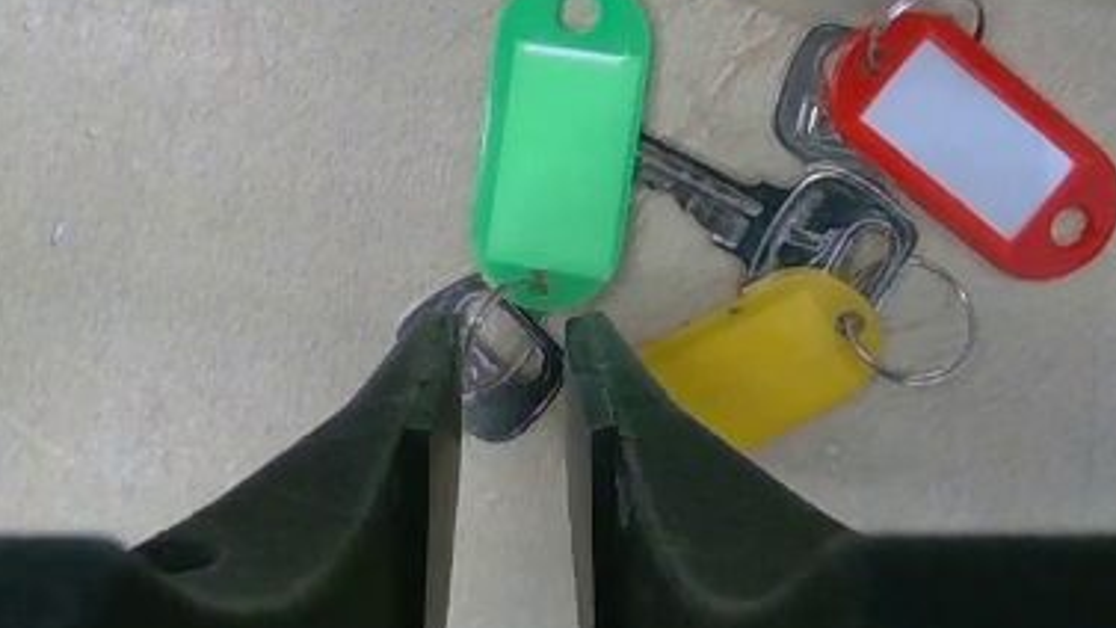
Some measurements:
Seen from the camera, in which direction would pushing the red tag at (936, 111) sideways first bring it nearer to the green tag at (575, 34): right or left?
1) right 2) left
Answer: 2)
Working up from the photo's lower edge, would the yellow tag at (768, 362) be met later than the green tag at (575, 34)?
1) yes 2) no
Answer: 2)
If the red tag at (936, 111) is handed over to where the yellow tag at (768, 362) sits, which way does it travel in the image, right or left?
1) left 2) right
Answer: 1)
Suppose the yellow tag at (768, 362) gets towed away from the green tag at (575, 34). Which side of the yellow tag at (768, 362) is at the front, right or left?
1) right 2) left
Answer: 1)
